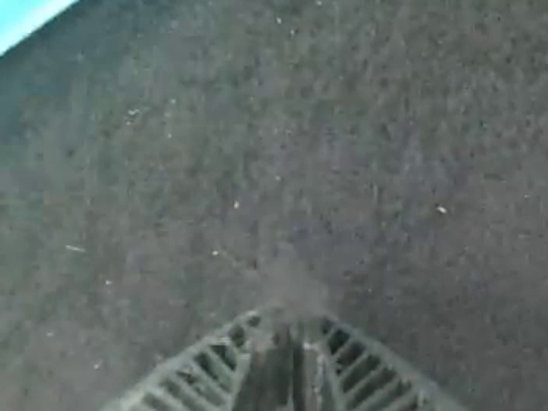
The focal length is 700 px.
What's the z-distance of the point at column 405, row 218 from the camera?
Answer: 12.6 centimeters
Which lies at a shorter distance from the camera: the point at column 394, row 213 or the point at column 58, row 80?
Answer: The point at column 394, row 213
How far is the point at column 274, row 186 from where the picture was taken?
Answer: 13.1 centimeters
